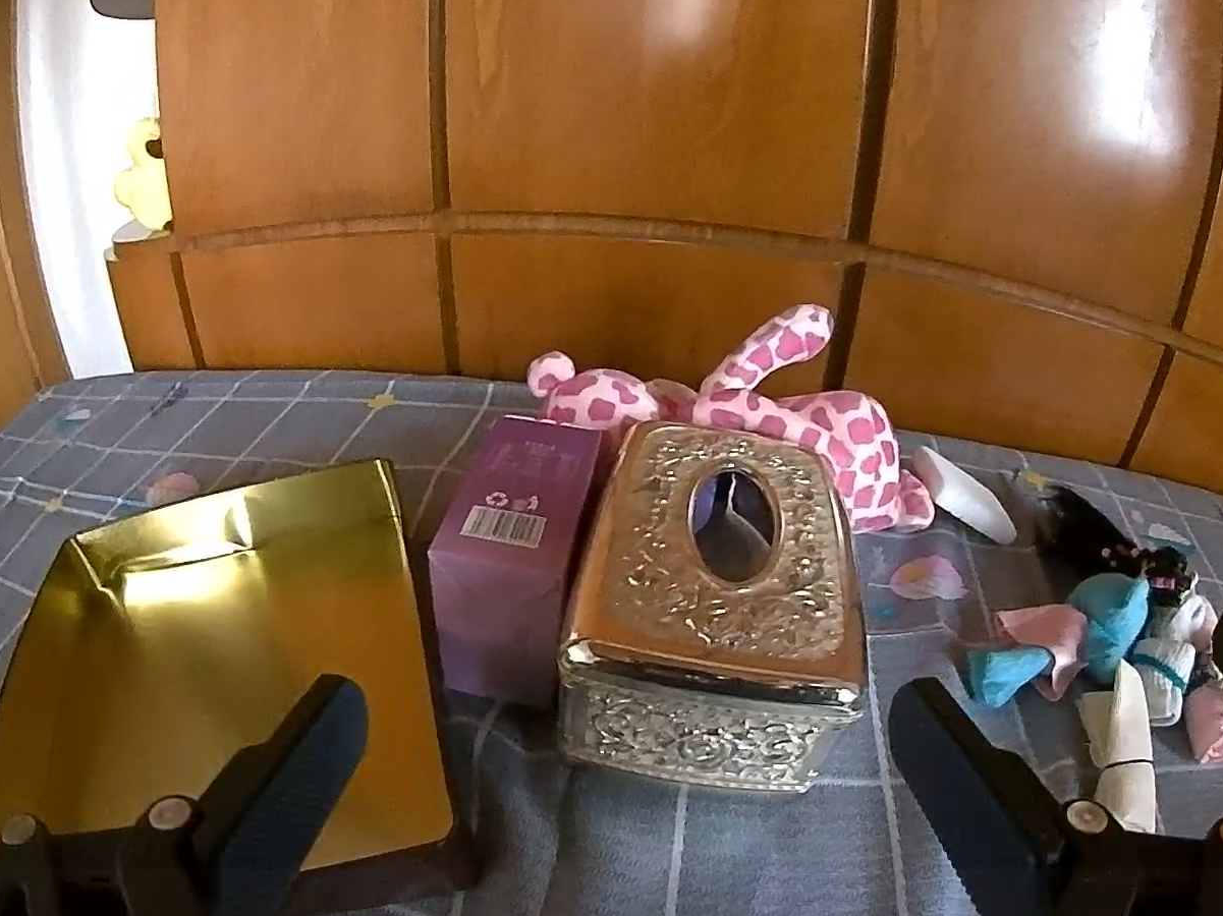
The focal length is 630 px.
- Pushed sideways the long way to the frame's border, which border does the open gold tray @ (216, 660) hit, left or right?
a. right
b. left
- a
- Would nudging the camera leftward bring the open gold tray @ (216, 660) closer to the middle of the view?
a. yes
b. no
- a
